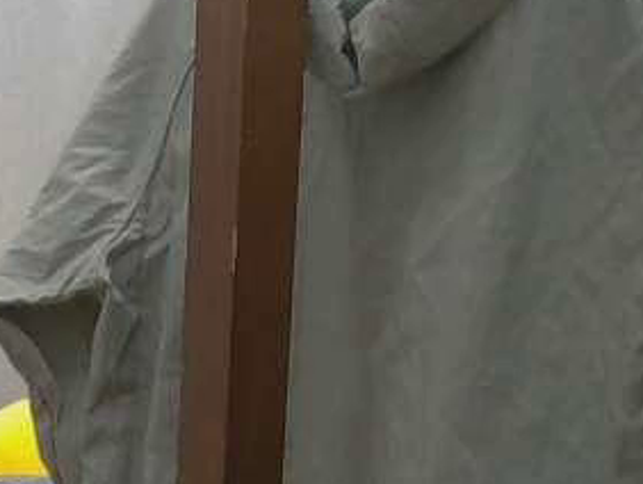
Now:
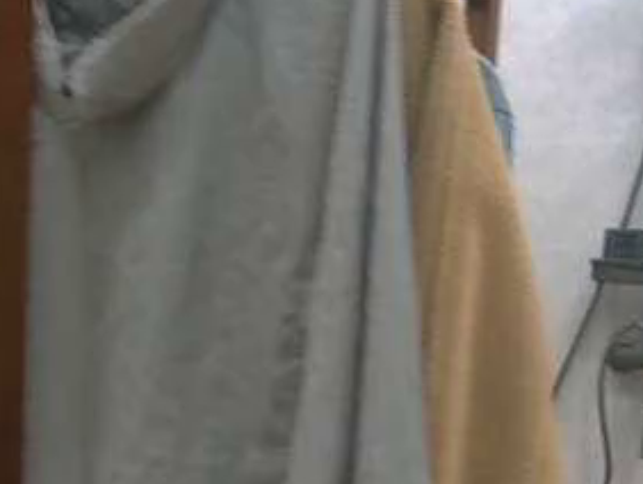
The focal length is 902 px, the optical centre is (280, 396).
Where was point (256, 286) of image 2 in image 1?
[601, 300]
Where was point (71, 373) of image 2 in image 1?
[338, 405]
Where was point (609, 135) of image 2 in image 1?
out of view
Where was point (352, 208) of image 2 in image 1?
out of view
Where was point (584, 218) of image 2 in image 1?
out of view
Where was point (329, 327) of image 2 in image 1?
out of view
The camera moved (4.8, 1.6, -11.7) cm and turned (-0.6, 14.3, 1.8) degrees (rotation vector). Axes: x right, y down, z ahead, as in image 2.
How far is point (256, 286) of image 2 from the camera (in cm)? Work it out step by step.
In image 1: (601, 300)
Lens distortion: small
With the camera's turn undone = (601, 300) rotated by (0.6, -14.3, -1.8) degrees = (361, 290)
Disparity in x = 361 - 256 = 105 px
Pixels from centre = 361 - 280 = 81 px
Depth = (focal length · move right - pixels from centre · move ahead) / disparity = (902 · 4.8 - 81 · (-11.7)) / 105 = (4329.6 - (-947.7)) / 105 = 5277.3 / 105 = 50.3 cm
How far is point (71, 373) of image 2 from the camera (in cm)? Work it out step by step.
In image 1: (338, 405)
Lens distortion: small
With the camera's turn undone = (338, 405) rotated by (0.6, -14.3, -1.8) degrees = (111, 397)
Disparity in x = 111 - 71 = 40 px
Pixels from centre = 111 - 280 = -169 px
Depth = (focal length · move right - pixels from centre · move ahead) / disparity = (902 · 4.8 - (-169) · (-11.7)) / 40 = (4329.6 - 1977.3) / 40 = 2352.3 / 40 = 58.8 cm
